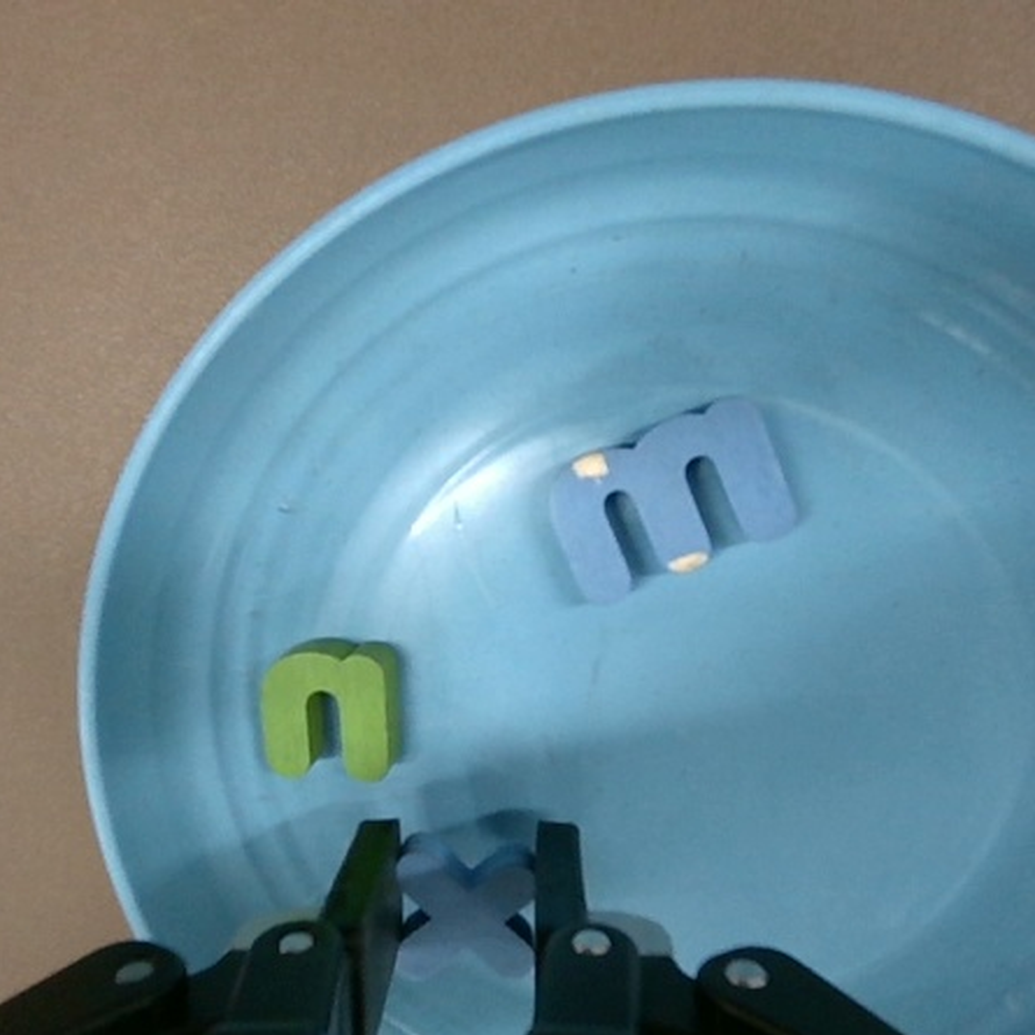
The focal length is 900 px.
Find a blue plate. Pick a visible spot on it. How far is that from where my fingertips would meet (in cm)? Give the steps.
Where the fingertips would meet: at (464, 909), depth ~ 16.4 cm
Blue plate: at (933, 768), depth ~ 15.7 cm
Ahead = object depth - fingertip depth = 15.7 - 16.4 = -0.7 cm
Right of the fingertips ~ 8.3 cm
Down from the fingertips ~ -2.7 cm
Total distance = sqrt(ahead**2 + right**2 + down**2) = sqrt((-0.7)**2 + 8.3**2 + (-2.7)**2) = 8.8 cm
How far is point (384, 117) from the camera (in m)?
0.148
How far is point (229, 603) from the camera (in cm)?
15.8
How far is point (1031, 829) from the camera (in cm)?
15.7
